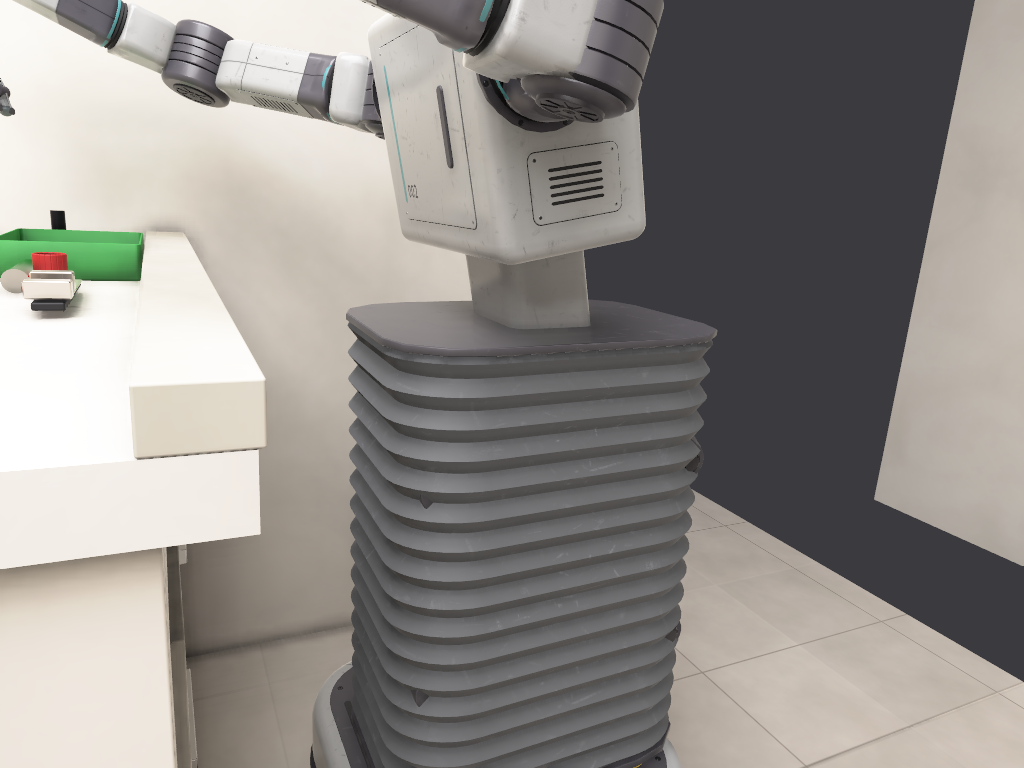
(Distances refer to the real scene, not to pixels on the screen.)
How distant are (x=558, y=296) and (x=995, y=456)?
6.952ft

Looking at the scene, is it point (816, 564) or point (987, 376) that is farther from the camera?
point (987, 376)

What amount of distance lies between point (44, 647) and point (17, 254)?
0.702 m

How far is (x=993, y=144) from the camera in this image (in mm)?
2281

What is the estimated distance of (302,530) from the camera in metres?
1.615

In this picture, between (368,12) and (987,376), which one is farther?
(987,376)

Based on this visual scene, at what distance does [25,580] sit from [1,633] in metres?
0.032

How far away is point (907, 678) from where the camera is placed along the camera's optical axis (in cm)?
166.7

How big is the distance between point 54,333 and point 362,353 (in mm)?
335

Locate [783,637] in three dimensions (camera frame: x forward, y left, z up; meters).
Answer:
(1.797, -0.675, -0.630)

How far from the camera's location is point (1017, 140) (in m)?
2.217

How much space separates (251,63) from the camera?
106.9cm

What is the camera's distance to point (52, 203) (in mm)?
1263

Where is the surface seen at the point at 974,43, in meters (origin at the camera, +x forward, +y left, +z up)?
(2.318, -1.483, 1.092)

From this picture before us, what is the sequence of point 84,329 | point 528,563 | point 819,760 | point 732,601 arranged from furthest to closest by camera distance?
point 732,601
point 819,760
point 528,563
point 84,329

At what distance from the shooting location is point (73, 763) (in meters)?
0.421

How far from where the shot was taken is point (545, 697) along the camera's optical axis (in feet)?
2.980

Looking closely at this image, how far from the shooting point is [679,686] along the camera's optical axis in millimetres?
1586

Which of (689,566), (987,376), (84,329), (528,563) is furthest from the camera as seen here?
(987,376)

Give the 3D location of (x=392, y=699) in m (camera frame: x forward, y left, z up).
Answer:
(0.871, 0.144, -0.380)

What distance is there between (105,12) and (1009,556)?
8.963 ft

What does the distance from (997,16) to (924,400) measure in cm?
123.6

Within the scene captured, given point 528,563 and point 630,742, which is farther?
point 630,742
